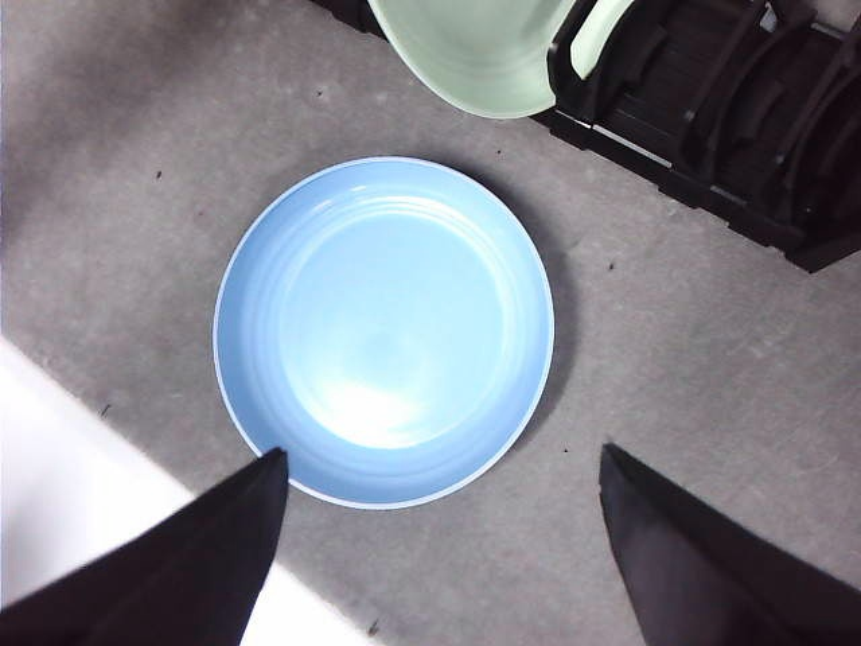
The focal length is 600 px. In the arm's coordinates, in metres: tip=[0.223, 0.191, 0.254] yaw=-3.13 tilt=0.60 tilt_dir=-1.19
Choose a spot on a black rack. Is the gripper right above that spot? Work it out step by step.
Black rack: at (721, 100)
Going straight down, the gripper lands at: (537, 446)
Offset right in the image ~ 0.101 m
Offset up in the image ~ 0.179 m
Image right, in the arm's axes = (cos(yaw), sin(yaw)) = (cos(-3.13), sin(-3.13)) = (-1.000, -0.012)
Image up, in the arm's axes = (-sin(yaw), cos(yaw)) = (0.012, -1.000)
Move = offset right * image right + offset up * image up = 0.101 * (-1.000, -0.012) + 0.179 * (0.012, -1.000) = (-0.099, -0.180) m
Goal = tip + move = (0.223, 0.191) + (-0.099, -0.180) = (0.124, 0.011) m
Length of the move = sqrt((-0.099)**2 + (-0.180)**2) = 0.205 m
Lined up (within 0.02 m)? 0.205 >= 0.02, so no
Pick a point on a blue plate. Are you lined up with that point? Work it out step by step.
Blue plate: at (384, 329)
Going straight down, the gripper lands at: (537, 446)
Offset right in the image ~ -0.089 m
Offset up in the image ~ 0.068 m
Image right, in the arm's axes = (cos(yaw), sin(yaw)) = (cos(-3.13), sin(-3.13)) = (-1.000, -0.012)
Image up, in the arm's axes = (-sin(yaw), cos(yaw)) = (0.012, -1.000)
Move = offset right * image right + offset up * image up = -0.089 * (-1.000, -0.012) + 0.068 * (0.012, -1.000) = (0.090, -0.067) m
Goal = tip + move = (0.223, 0.191) + (0.090, -0.067) = (0.313, 0.124) m
Length of the move = sqrt(0.090**2 + (-0.067)**2) = 0.112 m
Lined up (within 0.02 m)? 0.112 >= 0.02, so no
